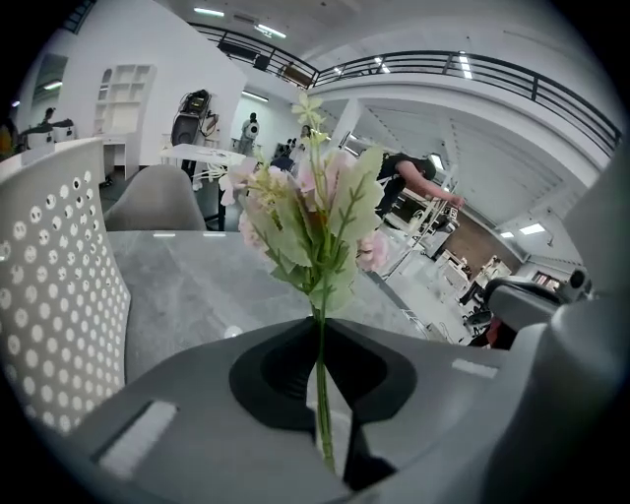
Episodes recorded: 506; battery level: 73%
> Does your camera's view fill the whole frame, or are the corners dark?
The corners are dark, as the wide-angle view is rounded at the edges.
> Ranking the flowers at (310, 213) and the point at (426, 184) by distance from the camera, which comes out farther?
the point at (426, 184)
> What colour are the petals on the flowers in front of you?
Pale pink
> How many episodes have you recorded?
I have recorded 506 episodes.
> Tell me how far it is between the point at (323, 259) and the point at (274, 231). (Unit: cm)
approximately 3.8 cm
> What's the 3D distance the flowers at (310, 213) to the point at (268, 128), in cm?
approximately 596.1 cm
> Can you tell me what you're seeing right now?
I see a bunch of artificial-looking flowers held upright in front of a grey tabletop, with a white perforated basket on the left and a large workshop-like room with a railed balcony behind.
